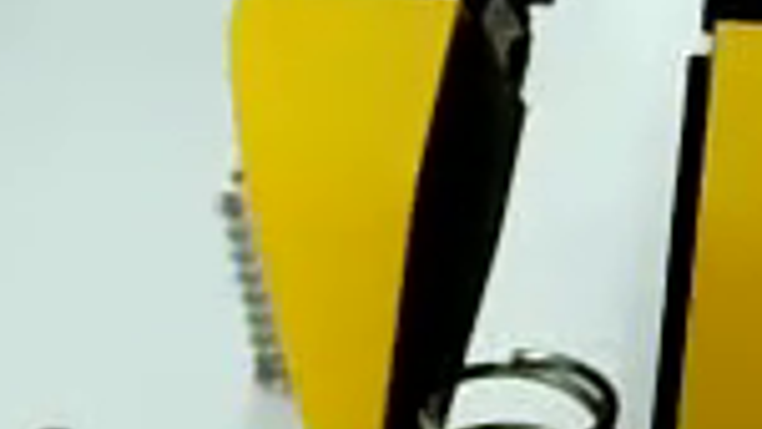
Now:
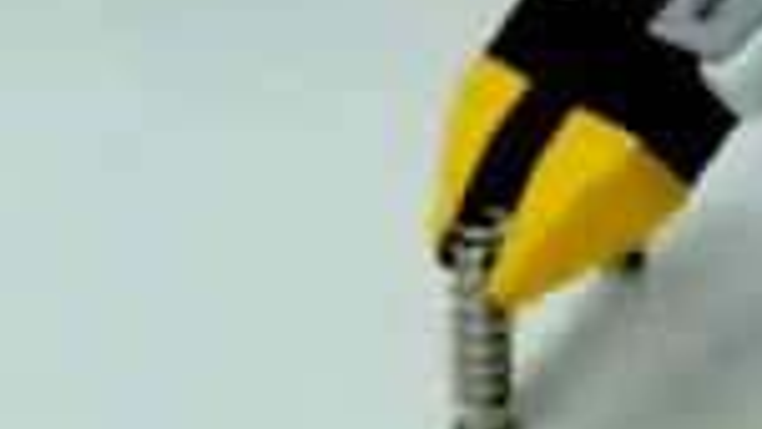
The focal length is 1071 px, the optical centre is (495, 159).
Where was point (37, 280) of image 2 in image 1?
out of view
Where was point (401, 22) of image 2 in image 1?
[32, 83]
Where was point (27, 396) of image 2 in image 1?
out of view
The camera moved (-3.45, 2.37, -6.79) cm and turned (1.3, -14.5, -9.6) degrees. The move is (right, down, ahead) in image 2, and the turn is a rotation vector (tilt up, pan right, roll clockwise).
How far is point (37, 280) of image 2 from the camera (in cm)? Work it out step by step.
Match in image 1: out of view, so can't triangulate
Depth by eye ≈ 33.9 cm
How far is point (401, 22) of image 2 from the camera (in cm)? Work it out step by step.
Match in image 1: (32, 83)
Lens distortion: too large to triangulate
Depth by eye ≈ 58.2 cm
